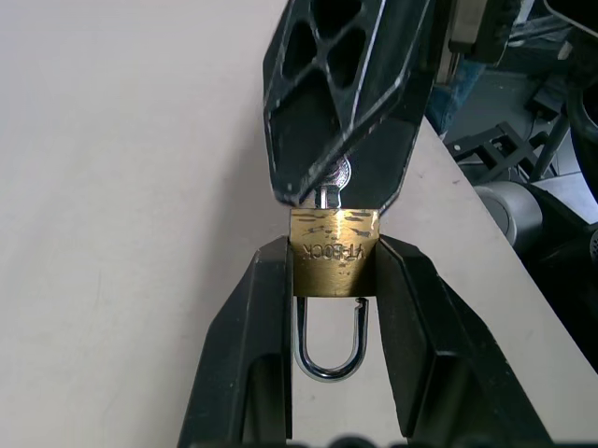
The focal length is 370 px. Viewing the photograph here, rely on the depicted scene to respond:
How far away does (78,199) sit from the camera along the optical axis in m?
0.210

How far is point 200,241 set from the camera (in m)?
0.202

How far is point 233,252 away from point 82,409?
0.097 m

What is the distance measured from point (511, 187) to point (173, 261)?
0.335 meters

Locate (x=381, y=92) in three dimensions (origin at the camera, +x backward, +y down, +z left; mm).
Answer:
(-72, -25, -16)

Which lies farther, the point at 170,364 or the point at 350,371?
the point at 170,364

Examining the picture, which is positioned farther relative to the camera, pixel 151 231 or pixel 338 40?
pixel 151 231

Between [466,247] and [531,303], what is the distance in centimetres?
4.5

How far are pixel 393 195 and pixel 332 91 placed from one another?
0.137ft

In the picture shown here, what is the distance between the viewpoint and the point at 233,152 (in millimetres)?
233

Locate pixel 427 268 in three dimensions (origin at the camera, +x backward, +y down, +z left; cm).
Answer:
(-7.6, 0.9, -2.6)

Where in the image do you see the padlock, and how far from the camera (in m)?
(334, 253), 0.092 m

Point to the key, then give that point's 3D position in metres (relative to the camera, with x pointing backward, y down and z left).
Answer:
(333, 187), at (-0.097, -0.009, -0.009)

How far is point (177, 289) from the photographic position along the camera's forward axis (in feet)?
0.615

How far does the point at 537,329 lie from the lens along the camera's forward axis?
0.197 metres

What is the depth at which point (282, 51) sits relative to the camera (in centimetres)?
8.0

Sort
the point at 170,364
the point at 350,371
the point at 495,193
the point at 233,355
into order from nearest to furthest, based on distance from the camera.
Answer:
the point at 233,355
the point at 350,371
the point at 170,364
the point at 495,193

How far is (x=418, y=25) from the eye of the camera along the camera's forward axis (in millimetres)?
72

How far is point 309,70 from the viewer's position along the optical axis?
7.7 cm
